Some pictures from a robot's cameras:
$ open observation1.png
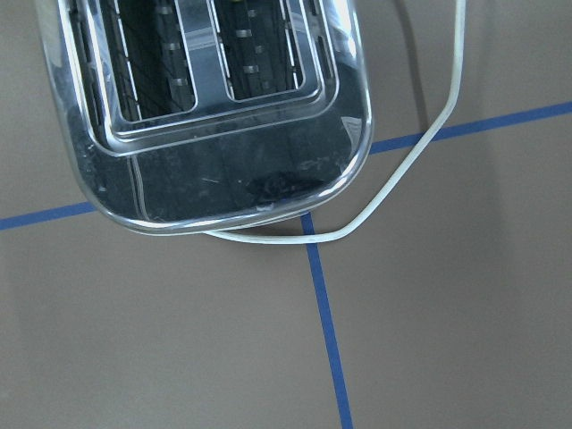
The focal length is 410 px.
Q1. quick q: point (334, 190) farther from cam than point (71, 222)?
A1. No

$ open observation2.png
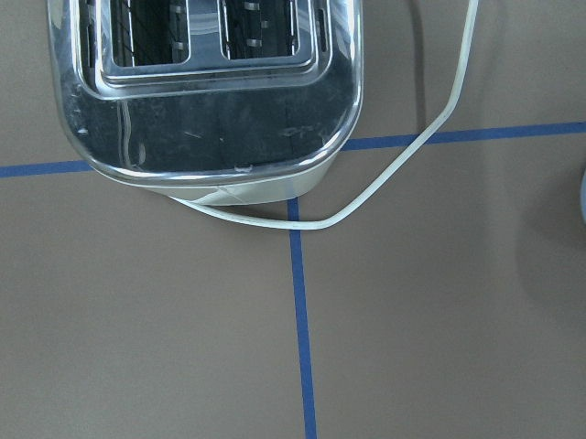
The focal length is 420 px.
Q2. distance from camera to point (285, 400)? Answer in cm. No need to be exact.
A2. 38 centimeters

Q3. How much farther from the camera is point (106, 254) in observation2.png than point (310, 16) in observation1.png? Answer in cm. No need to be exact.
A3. 18 centimeters

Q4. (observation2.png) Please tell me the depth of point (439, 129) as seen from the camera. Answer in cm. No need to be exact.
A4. 39 centimeters

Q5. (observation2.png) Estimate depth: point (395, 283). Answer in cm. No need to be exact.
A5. 39 centimeters

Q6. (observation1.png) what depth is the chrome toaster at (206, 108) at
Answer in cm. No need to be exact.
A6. 20 centimeters

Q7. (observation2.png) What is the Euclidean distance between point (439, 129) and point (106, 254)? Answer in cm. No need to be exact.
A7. 32 centimeters

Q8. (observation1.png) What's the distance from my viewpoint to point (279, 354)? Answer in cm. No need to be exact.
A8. 38 centimeters

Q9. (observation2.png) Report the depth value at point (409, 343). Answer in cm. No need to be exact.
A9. 38 centimeters

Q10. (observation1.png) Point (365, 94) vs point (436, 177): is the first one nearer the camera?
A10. Yes

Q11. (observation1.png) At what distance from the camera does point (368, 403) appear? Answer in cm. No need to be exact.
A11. 38 centimeters

